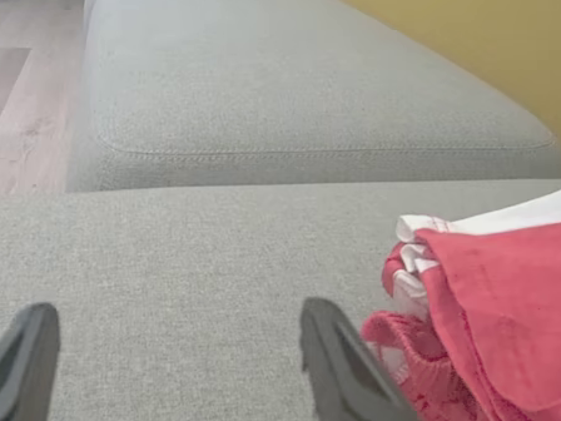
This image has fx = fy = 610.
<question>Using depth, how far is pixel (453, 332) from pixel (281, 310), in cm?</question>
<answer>11.4 cm</answer>
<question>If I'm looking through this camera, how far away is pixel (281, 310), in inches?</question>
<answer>12.6 in</answer>
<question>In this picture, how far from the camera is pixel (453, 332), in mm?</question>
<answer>225 mm</answer>
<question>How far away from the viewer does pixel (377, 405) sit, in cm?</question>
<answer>8.2 cm</answer>
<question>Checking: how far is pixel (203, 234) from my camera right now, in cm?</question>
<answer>39.3 cm</answer>
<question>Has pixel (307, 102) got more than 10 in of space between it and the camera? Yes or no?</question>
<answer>yes</answer>
